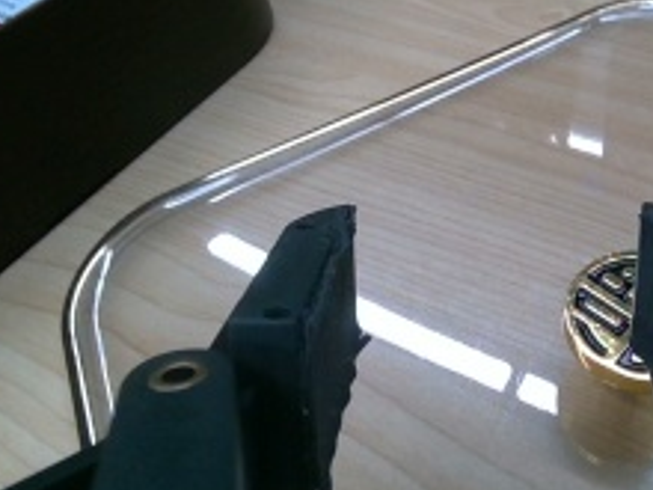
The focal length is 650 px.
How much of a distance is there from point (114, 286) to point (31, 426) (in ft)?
0.145

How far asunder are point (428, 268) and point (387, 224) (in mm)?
22

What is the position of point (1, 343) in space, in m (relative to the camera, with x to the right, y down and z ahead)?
(-0.093, 0.028, 0.210)

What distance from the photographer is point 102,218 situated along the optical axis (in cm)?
23.4

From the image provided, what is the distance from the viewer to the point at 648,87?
21.1cm

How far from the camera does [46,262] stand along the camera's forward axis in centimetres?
22.7

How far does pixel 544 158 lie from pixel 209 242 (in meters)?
0.111

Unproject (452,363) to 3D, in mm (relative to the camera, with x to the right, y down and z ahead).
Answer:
(33, 31, 167)

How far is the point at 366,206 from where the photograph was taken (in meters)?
0.208

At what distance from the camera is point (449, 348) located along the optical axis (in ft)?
0.559

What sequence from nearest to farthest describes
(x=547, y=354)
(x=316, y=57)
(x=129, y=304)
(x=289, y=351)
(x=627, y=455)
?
(x=289, y=351) < (x=627, y=455) < (x=547, y=354) < (x=129, y=304) < (x=316, y=57)

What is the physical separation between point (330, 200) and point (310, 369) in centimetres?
14.3

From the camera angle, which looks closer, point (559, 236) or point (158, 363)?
point (158, 363)

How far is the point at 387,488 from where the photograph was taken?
153mm

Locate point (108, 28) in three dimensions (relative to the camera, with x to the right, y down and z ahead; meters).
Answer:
(-0.069, -0.070, 0.219)

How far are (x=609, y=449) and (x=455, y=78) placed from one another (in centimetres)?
14.6

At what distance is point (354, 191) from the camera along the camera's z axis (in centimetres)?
21.3

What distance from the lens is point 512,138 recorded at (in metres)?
0.212

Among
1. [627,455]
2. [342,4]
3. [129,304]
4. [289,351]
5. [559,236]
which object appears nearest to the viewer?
[289,351]

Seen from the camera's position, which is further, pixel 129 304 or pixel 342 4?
pixel 342 4

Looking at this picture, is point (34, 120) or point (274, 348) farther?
point (34, 120)

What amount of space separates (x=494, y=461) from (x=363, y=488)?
0.102 ft

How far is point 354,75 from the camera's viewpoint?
253 mm
